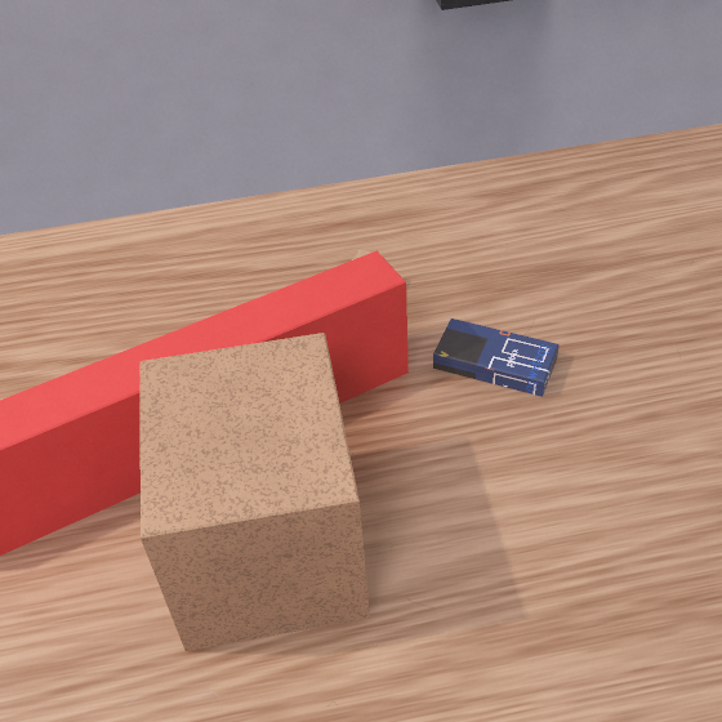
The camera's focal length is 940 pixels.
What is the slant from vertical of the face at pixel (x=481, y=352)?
roughly 90°
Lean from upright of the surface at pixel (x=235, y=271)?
roughly 90°
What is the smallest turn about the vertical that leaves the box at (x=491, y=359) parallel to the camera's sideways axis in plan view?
roughly 23°
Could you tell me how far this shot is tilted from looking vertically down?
roughly 44°
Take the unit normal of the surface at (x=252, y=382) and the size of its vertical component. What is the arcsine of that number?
roughly 90°
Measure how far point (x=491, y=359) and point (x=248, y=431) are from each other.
roughly 17 cm
